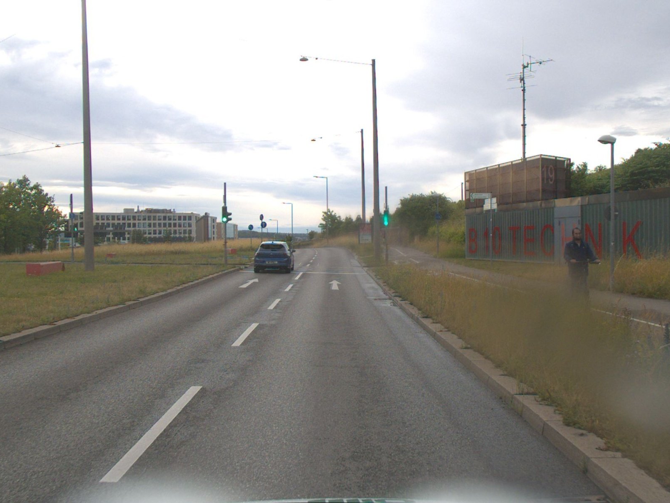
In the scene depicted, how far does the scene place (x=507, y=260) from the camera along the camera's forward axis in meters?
36.6

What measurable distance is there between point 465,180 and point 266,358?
35.3 metres

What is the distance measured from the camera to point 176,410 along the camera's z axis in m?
6.19

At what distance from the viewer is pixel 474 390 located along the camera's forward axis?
295 inches

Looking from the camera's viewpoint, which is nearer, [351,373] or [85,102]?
[351,373]

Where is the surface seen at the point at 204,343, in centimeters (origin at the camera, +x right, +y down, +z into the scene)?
(-199, 135, 1035)

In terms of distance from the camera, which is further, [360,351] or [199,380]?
[360,351]

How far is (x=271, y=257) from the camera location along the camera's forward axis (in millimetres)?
31239

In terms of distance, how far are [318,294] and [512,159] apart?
20417 millimetres

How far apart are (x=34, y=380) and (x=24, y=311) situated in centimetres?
574

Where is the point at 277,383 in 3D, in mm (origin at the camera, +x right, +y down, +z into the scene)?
(-635, 1392, 7503)

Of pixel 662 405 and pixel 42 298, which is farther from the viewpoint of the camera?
pixel 42 298

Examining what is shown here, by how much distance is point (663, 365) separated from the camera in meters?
6.94

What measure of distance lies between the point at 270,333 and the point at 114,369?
3.77m

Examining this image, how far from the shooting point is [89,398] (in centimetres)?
656

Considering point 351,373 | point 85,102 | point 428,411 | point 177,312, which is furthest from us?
point 85,102

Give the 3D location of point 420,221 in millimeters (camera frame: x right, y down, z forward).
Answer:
(8790, -2980, 69420)

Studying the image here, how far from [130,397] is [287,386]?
166 centimetres

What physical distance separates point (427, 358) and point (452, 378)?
1562 millimetres

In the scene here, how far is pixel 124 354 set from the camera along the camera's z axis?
916 centimetres

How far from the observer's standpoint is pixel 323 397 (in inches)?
267

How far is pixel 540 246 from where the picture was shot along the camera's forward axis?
34.6 meters

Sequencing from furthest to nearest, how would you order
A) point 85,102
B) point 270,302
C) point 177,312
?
point 85,102 → point 270,302 → point 177,312
